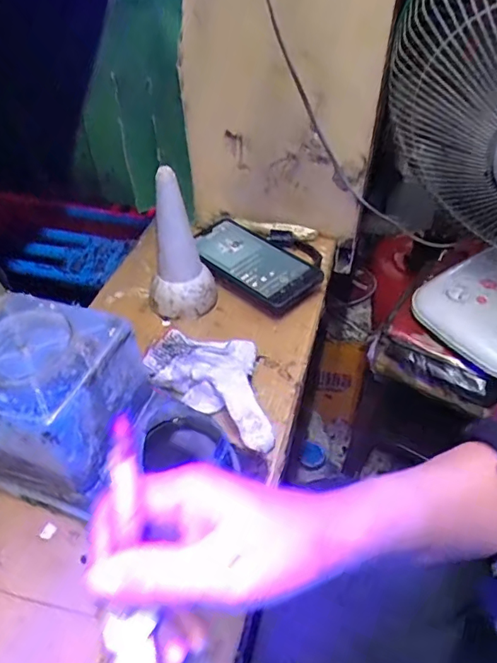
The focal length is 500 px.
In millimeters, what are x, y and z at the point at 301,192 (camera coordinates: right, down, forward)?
(62, -161, 585)

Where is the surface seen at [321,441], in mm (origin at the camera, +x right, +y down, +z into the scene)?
(142, 213, 972)

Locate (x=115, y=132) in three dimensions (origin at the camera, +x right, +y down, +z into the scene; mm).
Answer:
(-154, -230, 581)

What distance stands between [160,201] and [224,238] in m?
0.139

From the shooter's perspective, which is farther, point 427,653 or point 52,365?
point 427,653

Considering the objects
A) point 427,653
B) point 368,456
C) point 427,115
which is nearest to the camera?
point 427,653

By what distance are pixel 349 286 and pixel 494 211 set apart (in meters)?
0.482

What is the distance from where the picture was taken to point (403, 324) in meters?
0.755

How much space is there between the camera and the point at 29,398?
30.1cm

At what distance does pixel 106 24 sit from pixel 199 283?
0.893ft

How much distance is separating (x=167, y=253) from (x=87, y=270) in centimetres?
19.4

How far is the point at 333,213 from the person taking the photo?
0.591 m

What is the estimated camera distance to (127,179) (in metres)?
0.622

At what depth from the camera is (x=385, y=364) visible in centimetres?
74.5

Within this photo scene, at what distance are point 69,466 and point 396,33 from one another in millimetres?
488

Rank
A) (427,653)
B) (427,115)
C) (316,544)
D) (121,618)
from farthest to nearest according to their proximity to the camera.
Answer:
1. (427,115)
2. (427,653)
3. (316,544)
4. (121,618)

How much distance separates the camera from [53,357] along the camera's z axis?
1.066ft

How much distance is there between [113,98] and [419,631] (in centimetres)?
60.0

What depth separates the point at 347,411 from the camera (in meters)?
1.118

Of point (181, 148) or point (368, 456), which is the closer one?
point (181, 148)

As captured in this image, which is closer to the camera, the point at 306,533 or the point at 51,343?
the point at 306,533

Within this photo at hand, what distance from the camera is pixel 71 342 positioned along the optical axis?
0.333 metres

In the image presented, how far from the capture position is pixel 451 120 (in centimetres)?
51.8
